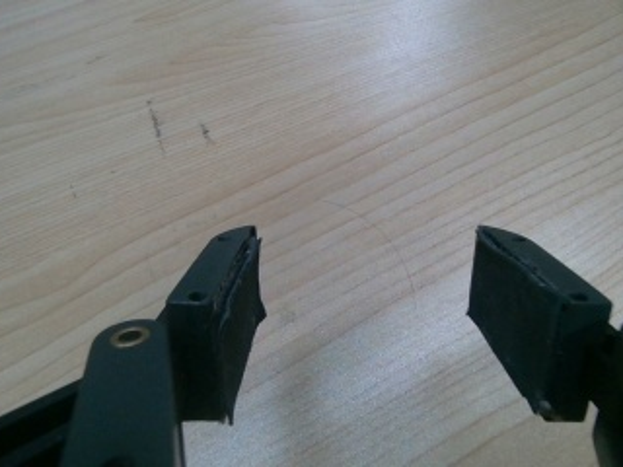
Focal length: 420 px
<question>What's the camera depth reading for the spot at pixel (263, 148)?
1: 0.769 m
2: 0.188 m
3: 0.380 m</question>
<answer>2</answer>
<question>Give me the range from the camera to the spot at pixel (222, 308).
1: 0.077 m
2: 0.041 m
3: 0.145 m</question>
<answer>1</answer>
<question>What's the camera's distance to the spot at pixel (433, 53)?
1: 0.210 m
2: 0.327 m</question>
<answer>1</answer>
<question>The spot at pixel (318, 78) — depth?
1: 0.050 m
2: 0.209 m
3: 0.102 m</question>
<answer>2</answer>
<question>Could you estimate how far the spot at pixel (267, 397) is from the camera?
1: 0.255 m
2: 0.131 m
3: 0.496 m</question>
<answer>2</answer>
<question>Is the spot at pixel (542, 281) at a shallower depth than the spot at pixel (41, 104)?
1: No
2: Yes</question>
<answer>2</answer>
